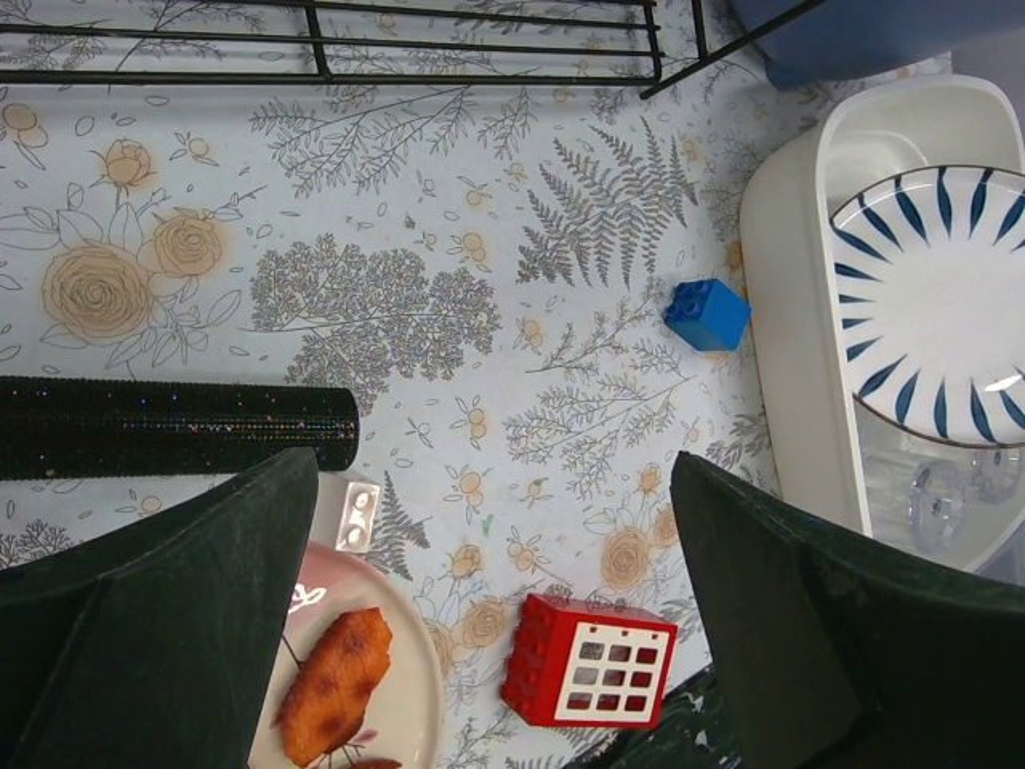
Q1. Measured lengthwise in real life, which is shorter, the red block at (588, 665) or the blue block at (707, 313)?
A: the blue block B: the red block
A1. A: the blue block

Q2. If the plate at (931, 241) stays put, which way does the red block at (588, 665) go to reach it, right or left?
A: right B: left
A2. A: right

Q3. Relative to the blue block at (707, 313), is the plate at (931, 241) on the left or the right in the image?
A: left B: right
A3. B: right

